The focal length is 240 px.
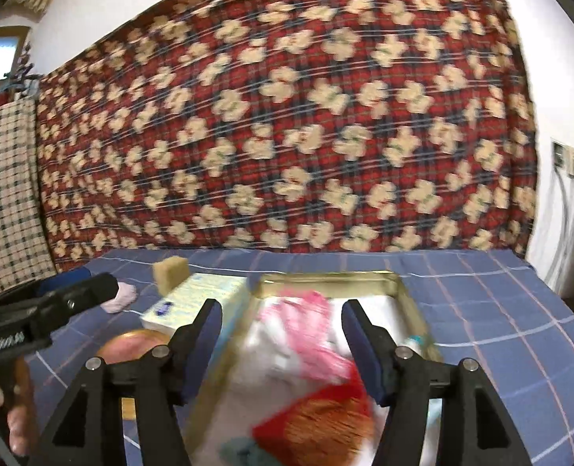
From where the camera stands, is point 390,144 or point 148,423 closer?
point 148,423

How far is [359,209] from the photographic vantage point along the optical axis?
0.492 m

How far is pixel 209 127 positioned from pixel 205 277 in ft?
1.038

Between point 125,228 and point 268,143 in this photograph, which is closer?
point 268,143

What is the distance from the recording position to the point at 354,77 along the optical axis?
0.392 m

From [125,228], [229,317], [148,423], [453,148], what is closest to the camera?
[148,423]

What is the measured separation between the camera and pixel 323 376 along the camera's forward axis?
0.568 feet

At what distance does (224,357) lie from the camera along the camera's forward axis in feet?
0.661

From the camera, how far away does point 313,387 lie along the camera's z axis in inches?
6.74

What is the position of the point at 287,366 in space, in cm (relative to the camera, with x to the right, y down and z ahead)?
(0.1, 11.6, 18.8)

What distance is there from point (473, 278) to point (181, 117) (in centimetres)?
68.2

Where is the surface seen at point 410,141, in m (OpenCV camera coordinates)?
(0.248, -0.185, 0.420)

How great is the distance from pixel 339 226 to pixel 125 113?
619 mm

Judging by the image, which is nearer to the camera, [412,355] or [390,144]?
[412,355]

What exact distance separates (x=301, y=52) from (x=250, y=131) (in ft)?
0.639

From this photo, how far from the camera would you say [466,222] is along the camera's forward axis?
441 millimetres

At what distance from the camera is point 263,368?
22.0 centimetres

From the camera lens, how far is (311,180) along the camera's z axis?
0.481 m

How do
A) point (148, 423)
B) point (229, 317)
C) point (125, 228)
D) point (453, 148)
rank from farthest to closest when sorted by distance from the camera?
1. point (125, 228)
2. point (453, 148)
3. point (229, 317)
4. point (148, 423)

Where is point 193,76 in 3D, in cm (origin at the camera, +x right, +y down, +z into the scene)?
(-20.7, -35.8, 43.8)

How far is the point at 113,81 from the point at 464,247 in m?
1.034

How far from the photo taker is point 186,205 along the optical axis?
1.767 feet

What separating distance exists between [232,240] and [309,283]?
0.912 feet
